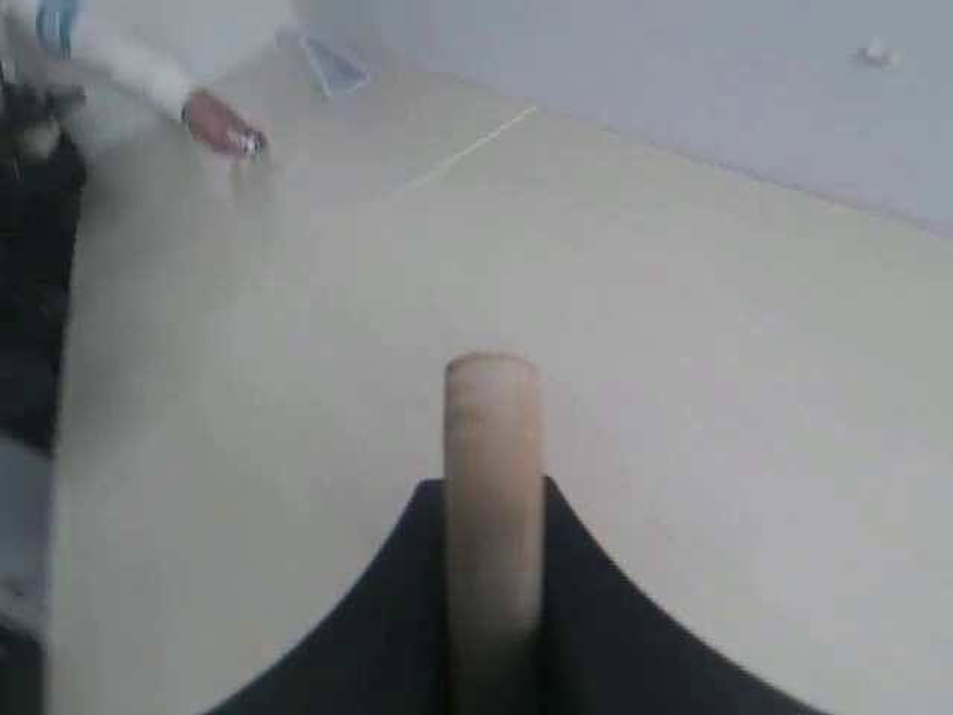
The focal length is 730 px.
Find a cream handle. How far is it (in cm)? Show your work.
Location: (492, 475)
Edges: (444, 534), (544, 534)
Apparent size = 544 - 444 = 100 px
Physical size ≈ 1.2 cm
Distance = focal length × physical size / apparent size = 730 × 1.2 / 100 = 8.8 cm
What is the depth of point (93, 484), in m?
0.748
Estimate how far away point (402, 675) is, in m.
0.071
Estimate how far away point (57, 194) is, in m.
1.681
